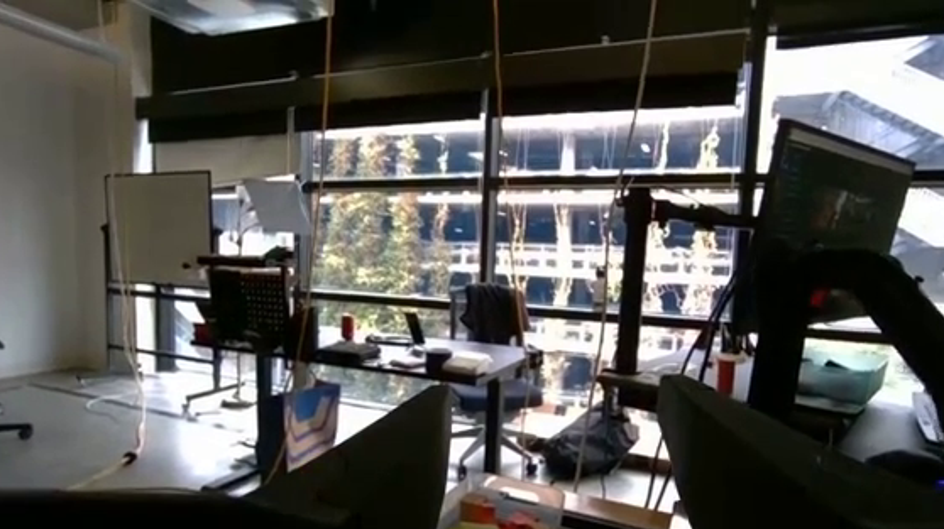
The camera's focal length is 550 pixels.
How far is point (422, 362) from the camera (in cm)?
237.2
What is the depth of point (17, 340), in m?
4.244
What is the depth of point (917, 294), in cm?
49.3
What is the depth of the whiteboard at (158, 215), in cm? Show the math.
Real size ~ 71.4 cm
Edges: (157, 174), (161, 282)
Size in pixels = sqrt((161 - 157)**2 + (282 - 174)**2) = 108 px
Distance = focal length * real size / size in pixels = 550 * 71.4 / 108 = 363.6 cm
